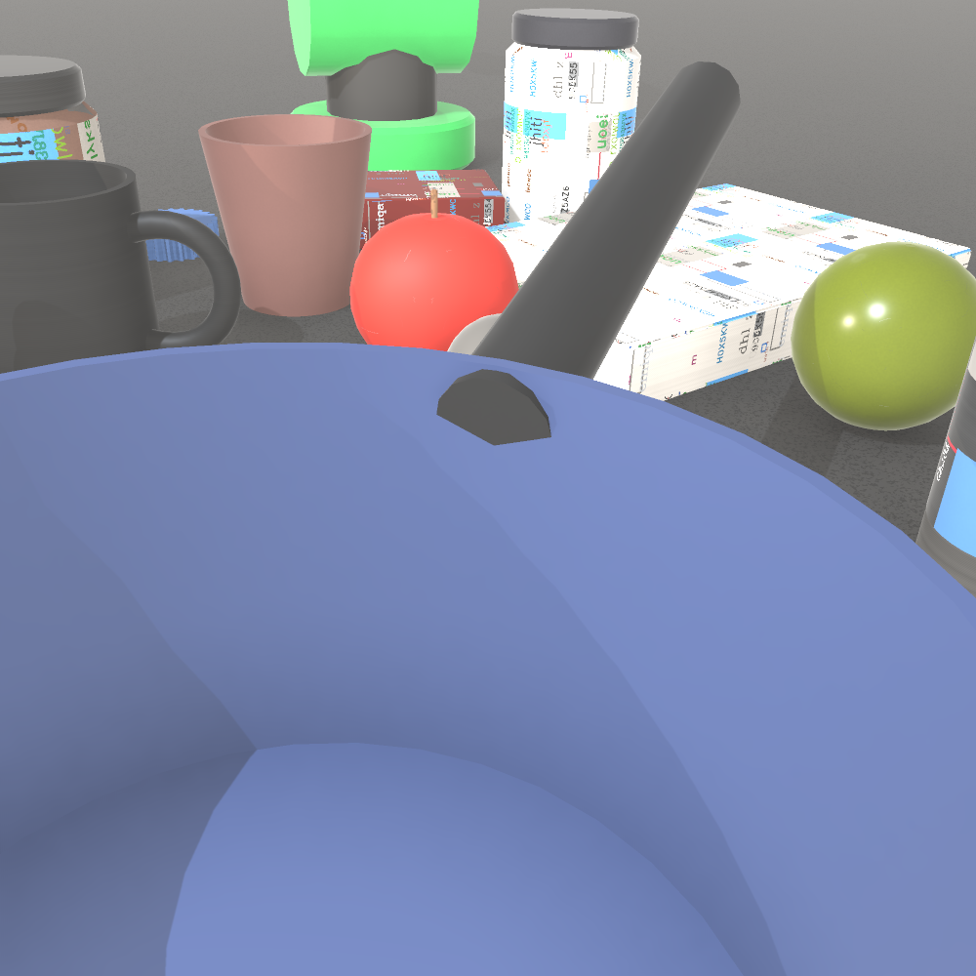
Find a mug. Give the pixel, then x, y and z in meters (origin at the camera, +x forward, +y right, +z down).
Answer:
(93, 265), at (0.332, -0.135, -0.076)

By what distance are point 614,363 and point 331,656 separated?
202mm

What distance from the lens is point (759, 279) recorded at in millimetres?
425

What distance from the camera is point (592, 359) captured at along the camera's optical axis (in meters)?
0.182

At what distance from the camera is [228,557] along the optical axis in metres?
0.186

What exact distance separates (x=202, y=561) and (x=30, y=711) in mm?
41

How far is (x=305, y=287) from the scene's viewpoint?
43.9 cm

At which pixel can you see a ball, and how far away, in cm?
[886,335], 31.9 cm

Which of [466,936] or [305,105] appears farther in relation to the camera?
[305,105]

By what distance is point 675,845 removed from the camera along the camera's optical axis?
0.179 metres

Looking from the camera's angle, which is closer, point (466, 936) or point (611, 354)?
point (466, 936)

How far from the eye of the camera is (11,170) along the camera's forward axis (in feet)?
1.191

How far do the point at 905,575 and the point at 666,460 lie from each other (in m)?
0.045

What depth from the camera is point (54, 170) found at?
36.9 cm

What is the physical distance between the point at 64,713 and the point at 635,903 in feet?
0.371

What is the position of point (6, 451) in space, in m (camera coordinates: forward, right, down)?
(0.159, -0.079, -0.006)

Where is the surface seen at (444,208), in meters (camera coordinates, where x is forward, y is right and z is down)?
(0.535, -0.024, -0.154)

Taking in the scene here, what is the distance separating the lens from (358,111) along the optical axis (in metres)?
0.685

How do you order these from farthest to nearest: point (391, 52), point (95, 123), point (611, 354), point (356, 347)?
point (391, 52), point (95, 123), point (611, 354), point (356, 347)
